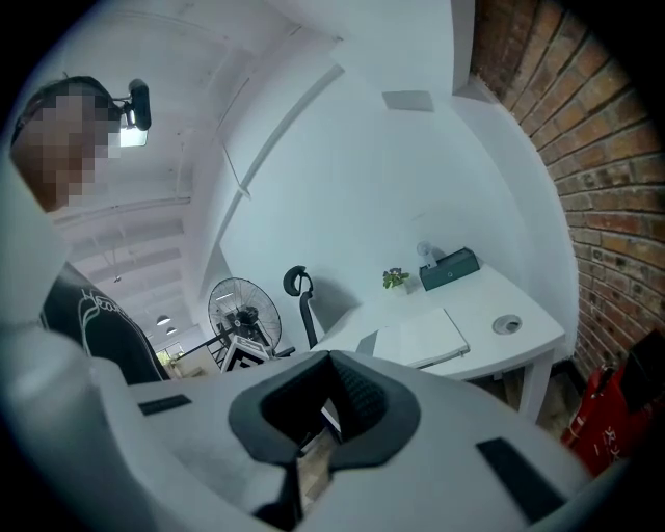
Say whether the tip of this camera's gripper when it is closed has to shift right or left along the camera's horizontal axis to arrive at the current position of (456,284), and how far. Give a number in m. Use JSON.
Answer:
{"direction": "right", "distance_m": 0.471}

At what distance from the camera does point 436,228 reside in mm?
637

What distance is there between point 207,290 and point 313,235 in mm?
3160

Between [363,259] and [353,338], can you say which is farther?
[363,259]

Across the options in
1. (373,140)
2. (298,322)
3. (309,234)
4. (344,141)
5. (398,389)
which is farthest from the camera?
(298,322)

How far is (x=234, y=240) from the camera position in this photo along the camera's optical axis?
5.144 ft

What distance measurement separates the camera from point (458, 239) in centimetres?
59.6

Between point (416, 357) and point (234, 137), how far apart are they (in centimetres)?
205.9

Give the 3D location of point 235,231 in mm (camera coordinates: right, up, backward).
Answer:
(-1058, 399, -1511)

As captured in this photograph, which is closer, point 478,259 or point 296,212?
point 478,259

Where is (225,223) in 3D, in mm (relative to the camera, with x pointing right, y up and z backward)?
(-1241, 512, -1572)

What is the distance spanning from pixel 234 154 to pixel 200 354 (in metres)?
2.833

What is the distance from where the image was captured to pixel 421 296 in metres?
0.595

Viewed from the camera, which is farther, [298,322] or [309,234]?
[298,322]

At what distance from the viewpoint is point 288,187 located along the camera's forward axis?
3.300 ft

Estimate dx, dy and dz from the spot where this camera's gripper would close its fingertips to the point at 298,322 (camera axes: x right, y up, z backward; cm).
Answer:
(-30.0, -43.0, -122.3)

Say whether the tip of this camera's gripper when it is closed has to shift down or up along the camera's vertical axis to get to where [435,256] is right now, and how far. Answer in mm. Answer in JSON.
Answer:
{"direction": "up", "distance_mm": 110}

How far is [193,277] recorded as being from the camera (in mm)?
2919

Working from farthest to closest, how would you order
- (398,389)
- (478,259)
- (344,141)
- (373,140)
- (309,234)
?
1. (309,234)
2. (344,141)
3. (373,140)
4. (478,259)
5. (398,389)

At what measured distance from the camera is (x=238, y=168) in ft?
3.872

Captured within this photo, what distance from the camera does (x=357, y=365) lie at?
8.7cm

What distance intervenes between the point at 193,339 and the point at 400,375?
6.312 meters

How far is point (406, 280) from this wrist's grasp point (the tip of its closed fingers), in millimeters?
744

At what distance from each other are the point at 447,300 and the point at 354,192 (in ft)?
2.201

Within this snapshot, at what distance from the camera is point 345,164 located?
2.528ft

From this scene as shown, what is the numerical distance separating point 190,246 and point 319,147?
3.338 m

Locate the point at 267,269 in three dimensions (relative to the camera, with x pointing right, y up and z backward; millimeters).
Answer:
(-597, -14, -1359)
